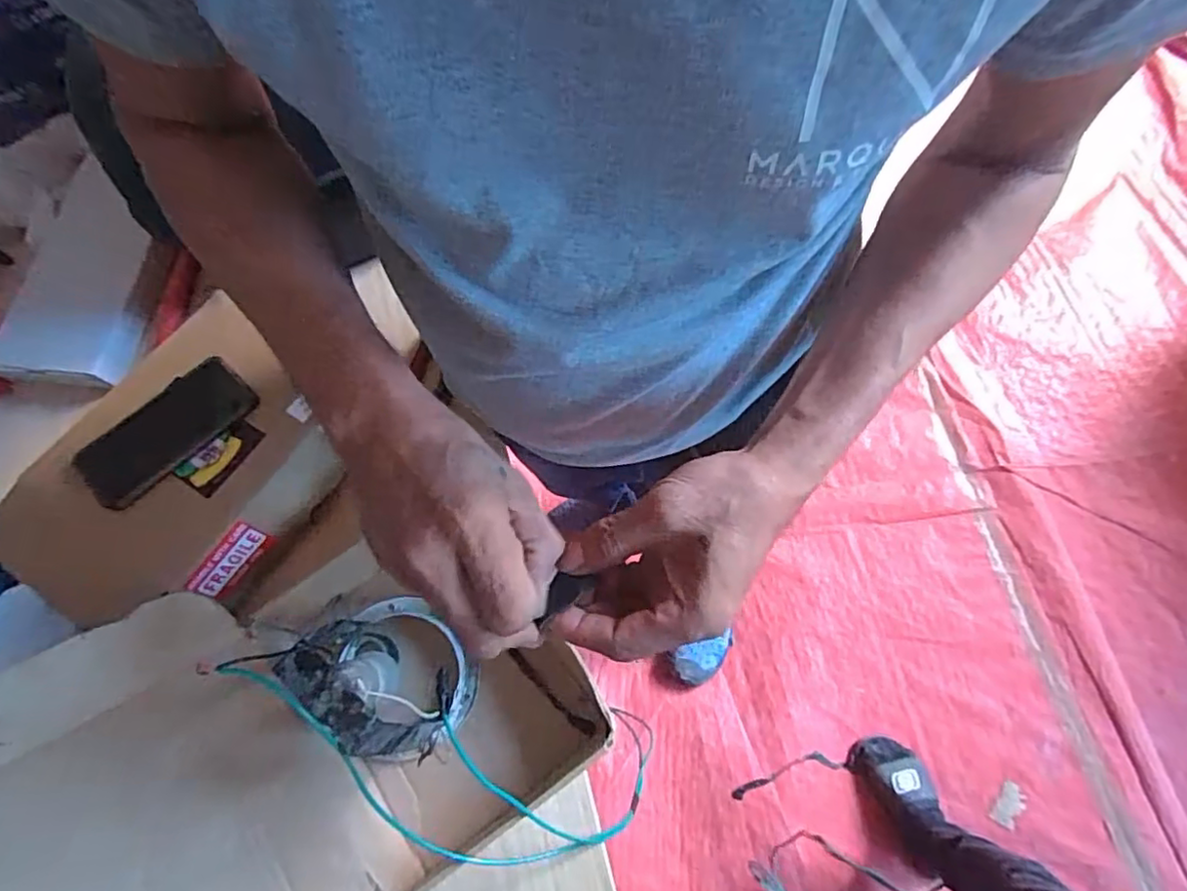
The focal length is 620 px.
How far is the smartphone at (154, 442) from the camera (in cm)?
60.4
